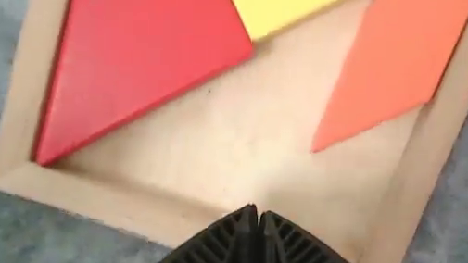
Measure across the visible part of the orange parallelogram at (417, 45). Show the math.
True span ≈ 2.7 cm
Opposite edges: (363, 20), (449, 60)
Apparent span = √((449 - 363)² + (60 - 20)²) = 95 px
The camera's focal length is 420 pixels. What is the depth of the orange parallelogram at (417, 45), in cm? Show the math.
Depth = focal length × true span / apparent span = 420 × 2.7 / 95 = 11.9 cm
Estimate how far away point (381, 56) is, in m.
0.12
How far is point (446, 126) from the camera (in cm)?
11.9
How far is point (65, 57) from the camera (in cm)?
11.1
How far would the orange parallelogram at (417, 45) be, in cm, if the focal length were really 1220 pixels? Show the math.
Depth = focal length × true span / apparent span = 1220 × 2.7 / 95 = 34.7 cm
